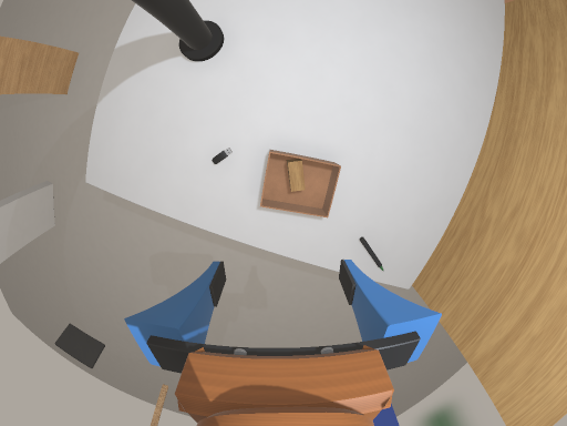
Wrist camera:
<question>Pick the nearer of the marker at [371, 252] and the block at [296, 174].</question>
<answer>The block</answer>
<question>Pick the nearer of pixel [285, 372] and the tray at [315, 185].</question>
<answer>Pixel [285, 372]</answer>
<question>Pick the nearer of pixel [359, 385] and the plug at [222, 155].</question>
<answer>Pixel [359, 385]</answer>
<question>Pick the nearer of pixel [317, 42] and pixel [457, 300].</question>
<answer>Pixel [317, 42]</answer>
